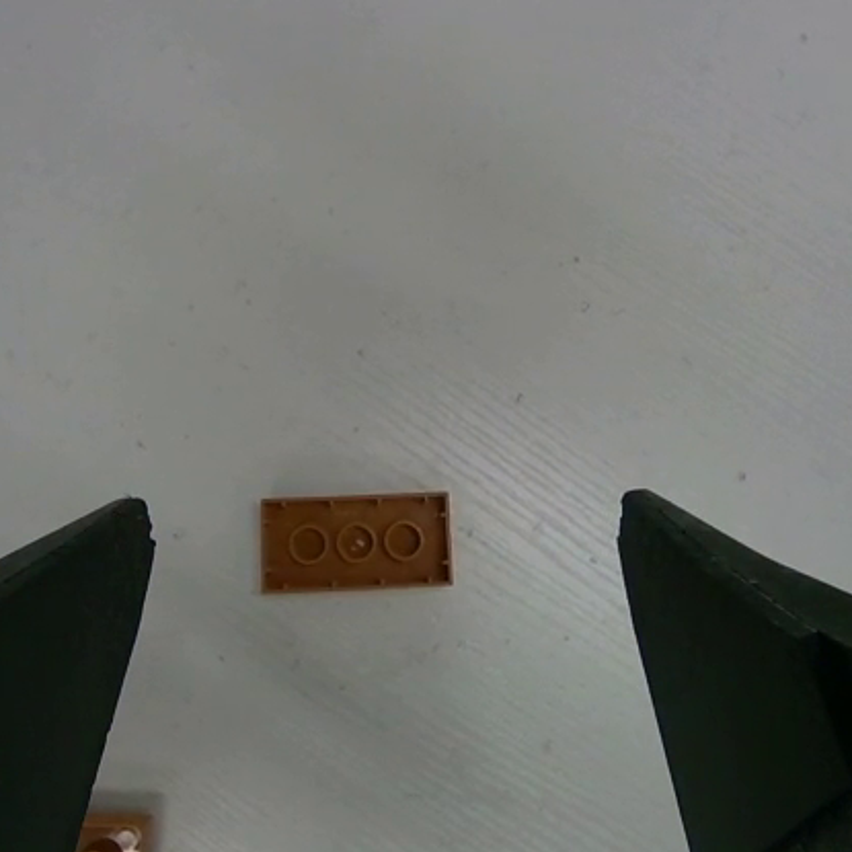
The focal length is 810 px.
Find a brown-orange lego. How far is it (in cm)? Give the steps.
Location: (347, 540)
Edges: (264, 546), (449, 539)
Size in pixels = √((449 − 264)² + (546 − 539)²) = 185 px
Physical size ≈ 6.2 cm
Distance = focal length × physical size ÷ size in pixels = 810 × 6.2 ÷ 185 = 27.1 cm
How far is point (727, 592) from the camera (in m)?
0.098
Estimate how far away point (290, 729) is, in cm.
27.0
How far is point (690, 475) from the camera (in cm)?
29.6
